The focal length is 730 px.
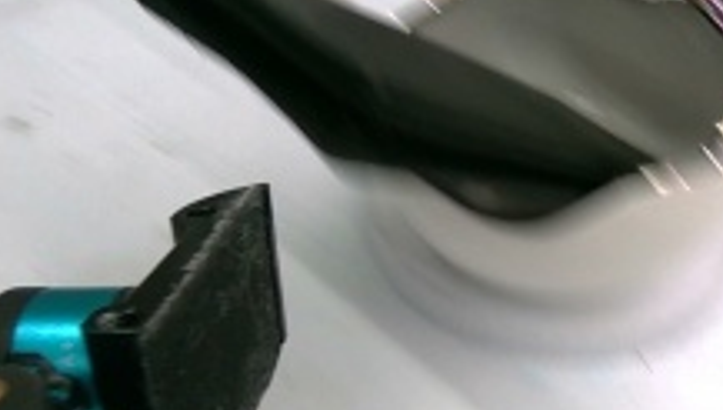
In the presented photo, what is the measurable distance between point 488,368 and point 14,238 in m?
0.204

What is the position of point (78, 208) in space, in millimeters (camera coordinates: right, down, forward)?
(-121, 2, 336)

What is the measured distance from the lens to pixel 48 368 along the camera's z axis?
0.273 ft

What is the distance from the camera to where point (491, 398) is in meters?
0.250

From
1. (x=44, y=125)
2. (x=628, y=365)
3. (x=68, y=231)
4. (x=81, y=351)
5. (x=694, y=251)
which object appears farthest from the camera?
(x=44, y=125)

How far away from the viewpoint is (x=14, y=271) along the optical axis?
1.008 ft

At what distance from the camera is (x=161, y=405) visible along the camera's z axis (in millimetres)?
78

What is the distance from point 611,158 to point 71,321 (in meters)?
0.156

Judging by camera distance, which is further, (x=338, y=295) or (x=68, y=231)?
(x=68, y=231)

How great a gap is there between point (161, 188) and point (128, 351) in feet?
0.905

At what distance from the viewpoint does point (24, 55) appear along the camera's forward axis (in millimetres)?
434

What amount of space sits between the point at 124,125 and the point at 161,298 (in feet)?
1.043

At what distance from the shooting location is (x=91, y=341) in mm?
76

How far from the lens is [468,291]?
27.2cm

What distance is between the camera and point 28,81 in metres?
0.413

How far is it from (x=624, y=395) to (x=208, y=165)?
0.215 m

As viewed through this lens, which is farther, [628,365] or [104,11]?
[104,11]

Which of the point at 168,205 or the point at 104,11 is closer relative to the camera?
the point at 168,205

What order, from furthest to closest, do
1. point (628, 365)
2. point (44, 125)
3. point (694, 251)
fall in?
point (44, 125), point (694, 251), point (628, 365)

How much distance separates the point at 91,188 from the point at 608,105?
0.747ft

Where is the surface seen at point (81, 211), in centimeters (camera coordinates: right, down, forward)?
(-11.9, 0.4, 33.3)

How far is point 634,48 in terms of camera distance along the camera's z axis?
0.264 meters

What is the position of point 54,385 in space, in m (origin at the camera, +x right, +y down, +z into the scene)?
(-0.032, 0.019, 0.081)
